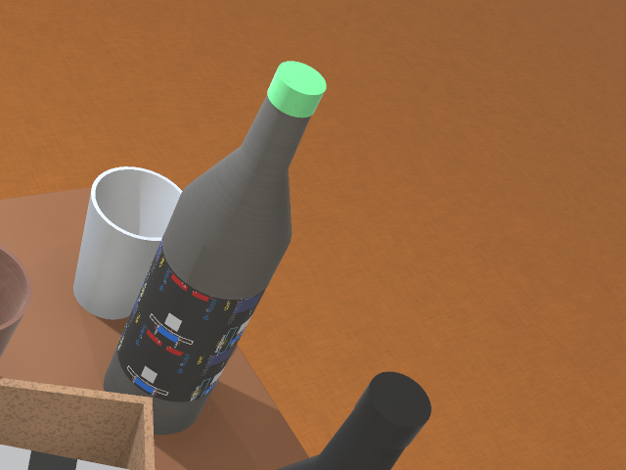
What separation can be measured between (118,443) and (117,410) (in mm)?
36

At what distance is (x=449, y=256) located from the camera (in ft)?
7.05

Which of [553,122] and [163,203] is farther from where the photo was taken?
[553,122]

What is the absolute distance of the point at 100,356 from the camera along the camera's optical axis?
0.83m

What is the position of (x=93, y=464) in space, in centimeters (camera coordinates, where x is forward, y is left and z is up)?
(55.1, 10.8, -11.3)

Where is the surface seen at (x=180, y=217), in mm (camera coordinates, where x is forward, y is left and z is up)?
(692, 82, 11)

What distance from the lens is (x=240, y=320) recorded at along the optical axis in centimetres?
73.4

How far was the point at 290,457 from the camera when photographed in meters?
0.83

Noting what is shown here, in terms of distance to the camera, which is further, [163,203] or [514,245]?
[514,245]

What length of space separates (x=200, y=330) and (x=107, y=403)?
0.07m

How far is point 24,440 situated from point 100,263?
145 millimetres

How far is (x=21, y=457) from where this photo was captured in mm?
531

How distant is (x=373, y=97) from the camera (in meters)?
2.44

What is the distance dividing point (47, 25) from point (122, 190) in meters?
1.43

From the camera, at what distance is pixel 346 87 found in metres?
2.43

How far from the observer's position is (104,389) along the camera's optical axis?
2.658 feet

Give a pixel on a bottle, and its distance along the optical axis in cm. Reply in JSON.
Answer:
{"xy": [215, 261], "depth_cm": 68.6}

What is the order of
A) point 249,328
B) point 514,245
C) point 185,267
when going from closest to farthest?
point 185,267
point 249,328
point 514,245
